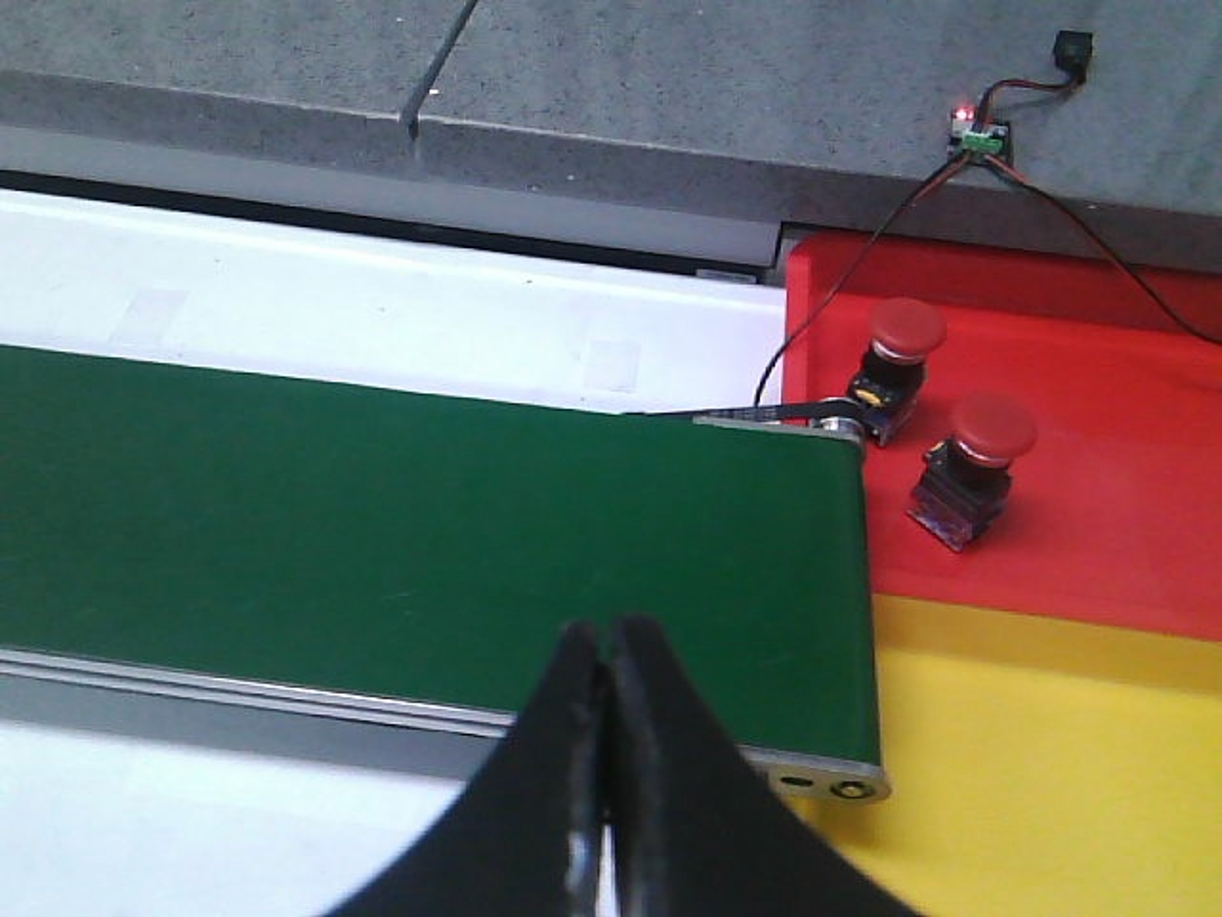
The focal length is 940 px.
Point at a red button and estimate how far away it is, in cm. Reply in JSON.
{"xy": [995, 428], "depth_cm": 42.3}
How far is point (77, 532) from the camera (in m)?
0.38
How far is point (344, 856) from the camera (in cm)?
37.3
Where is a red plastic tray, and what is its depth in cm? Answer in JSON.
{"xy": [1104, 535], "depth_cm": 48.0}
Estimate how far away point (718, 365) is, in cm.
55.2
